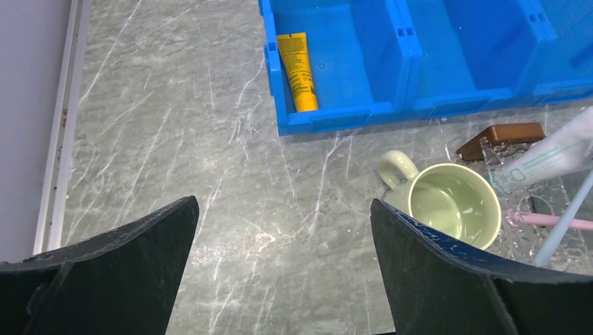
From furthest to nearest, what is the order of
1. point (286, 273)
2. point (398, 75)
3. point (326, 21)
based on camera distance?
point (326, 21)
point (286, 273)
point (398, 75)

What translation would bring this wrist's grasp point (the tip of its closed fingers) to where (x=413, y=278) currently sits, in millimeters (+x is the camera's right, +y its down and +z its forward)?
(43, 17, -54)

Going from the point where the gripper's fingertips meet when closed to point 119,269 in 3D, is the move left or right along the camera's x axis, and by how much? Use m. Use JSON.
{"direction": "left", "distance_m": 0.043}

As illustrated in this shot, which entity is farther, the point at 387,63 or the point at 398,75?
the point at 387,63

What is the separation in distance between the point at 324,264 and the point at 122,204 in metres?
0.266

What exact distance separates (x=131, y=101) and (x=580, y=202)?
0.529 metres

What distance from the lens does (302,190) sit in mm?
388

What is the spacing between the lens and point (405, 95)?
35.0 centimetres

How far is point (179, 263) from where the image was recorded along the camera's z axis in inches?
4.98

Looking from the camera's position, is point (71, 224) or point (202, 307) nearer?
point (202, 307)

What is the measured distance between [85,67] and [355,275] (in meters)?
0.483

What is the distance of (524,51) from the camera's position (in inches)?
13.58

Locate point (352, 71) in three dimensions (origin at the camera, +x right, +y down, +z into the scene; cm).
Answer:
(8.2, -14.3, 44.0)

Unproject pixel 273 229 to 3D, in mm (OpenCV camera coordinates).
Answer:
(-27, 75, 373)

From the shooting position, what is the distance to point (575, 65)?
43.9cm

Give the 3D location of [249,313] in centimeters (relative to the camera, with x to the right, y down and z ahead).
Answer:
(-5.2, 16.4, 34.3)

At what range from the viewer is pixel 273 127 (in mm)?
416

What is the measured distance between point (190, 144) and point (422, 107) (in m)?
0.301

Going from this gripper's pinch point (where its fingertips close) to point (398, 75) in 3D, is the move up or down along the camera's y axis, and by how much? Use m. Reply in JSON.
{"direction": "up", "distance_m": 0.123}

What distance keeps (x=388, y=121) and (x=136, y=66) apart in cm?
37.4

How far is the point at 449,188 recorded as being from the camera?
35.4 cm

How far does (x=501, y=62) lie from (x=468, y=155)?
0.126 m

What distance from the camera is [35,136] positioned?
42.6 cm

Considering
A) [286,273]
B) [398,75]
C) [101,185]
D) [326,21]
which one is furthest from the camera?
[326,21]

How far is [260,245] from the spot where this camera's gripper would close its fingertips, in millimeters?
233

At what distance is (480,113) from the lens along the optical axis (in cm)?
42.4

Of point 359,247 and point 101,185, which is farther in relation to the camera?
point 101,185
